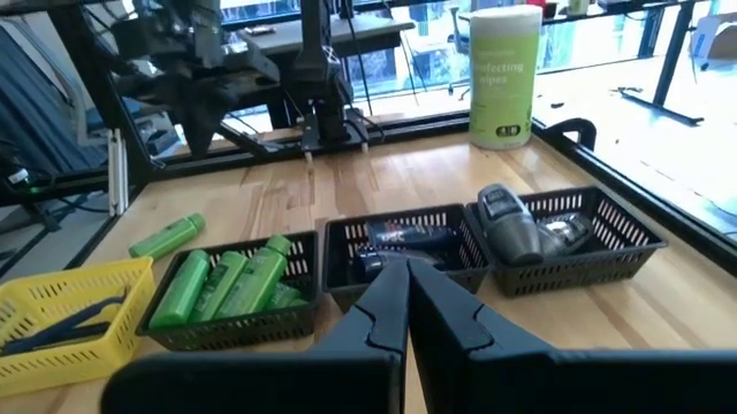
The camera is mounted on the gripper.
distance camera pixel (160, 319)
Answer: 0.307m
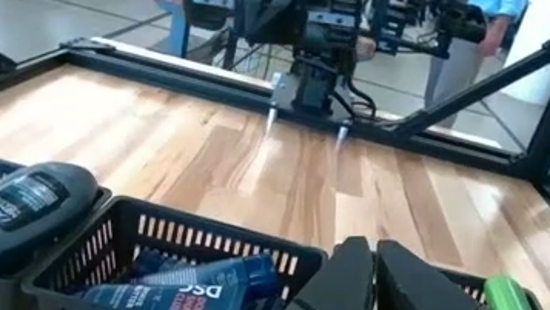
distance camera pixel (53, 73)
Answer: 0.744m
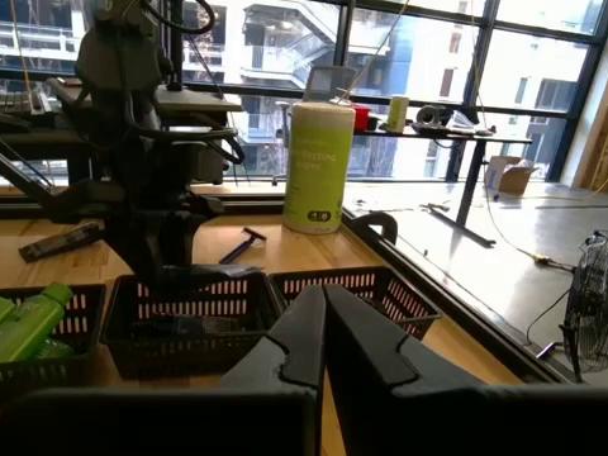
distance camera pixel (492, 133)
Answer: 2.905m
